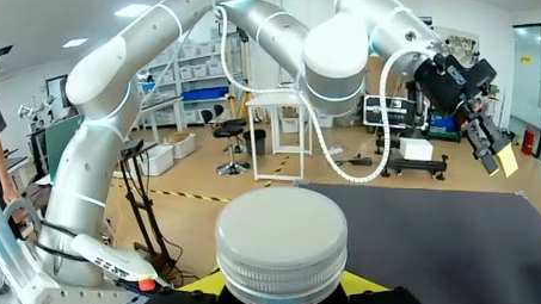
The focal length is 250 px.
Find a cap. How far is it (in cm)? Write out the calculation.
Pixel: (282, 244)
Opposite edges: (216, 250), (346, 250)
Apparent size = 346 − 216 = 130 px
Physical size ≈ 4.1 cm
Distance = focal length × physical size / apparent size = 250 × 4.1 / 130 = 7.9 cm
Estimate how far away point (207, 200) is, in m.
2.029
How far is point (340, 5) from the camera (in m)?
0.334
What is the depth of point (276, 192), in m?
0.093
